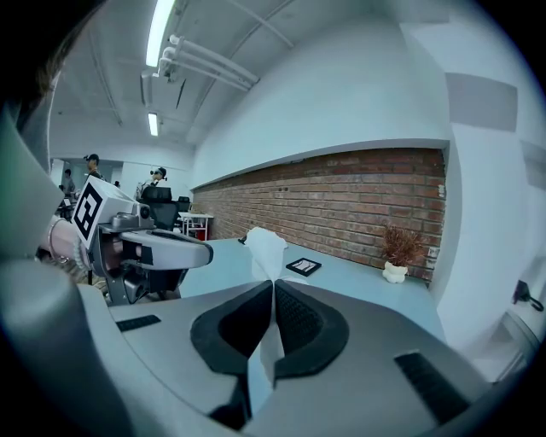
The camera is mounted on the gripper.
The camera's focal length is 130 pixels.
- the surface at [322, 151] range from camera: 755mm.
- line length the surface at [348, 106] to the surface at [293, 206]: 798mm.
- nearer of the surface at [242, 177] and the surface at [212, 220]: The surface at [242, 177].
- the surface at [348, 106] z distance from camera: 571mm.
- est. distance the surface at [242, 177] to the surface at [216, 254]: 1260mm.
